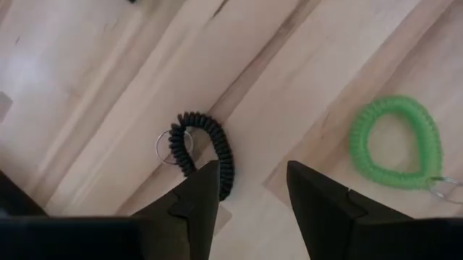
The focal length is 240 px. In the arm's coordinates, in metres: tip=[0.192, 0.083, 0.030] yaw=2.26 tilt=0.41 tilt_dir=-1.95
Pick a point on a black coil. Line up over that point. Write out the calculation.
Black coil: pixel (192, 119)
Spot straight below the gripper: (262, 162)
Offset right in the image ≈ -0.043 m
Offset up in the image ≈ 0.028 m
Image right, in the arm's axes = (cos(yaw), sin(yaw)) = (cos(2.26), sin(2.26)) = (-0.636, 0.772)
Image up, in the arm's axes = (-sin(yaw), cos(yaw)) = (-0.772, -0.636)
Move = offset right · image right + offset up · image up = -0.043 · (-0.636, 0.772) + 0.028 · (-0.772, -0.636) = (0.006, -0.051) m
New position = tip + move = (0.192, 0.083) + (0.006, -0.051) = (0.198, 0.032) m
Length of the move = √(0.006² + (-0.051)²) = 0.051 m
Lined up before the move (within 0.02 m)? 0.051 ≥ 0.02, so no
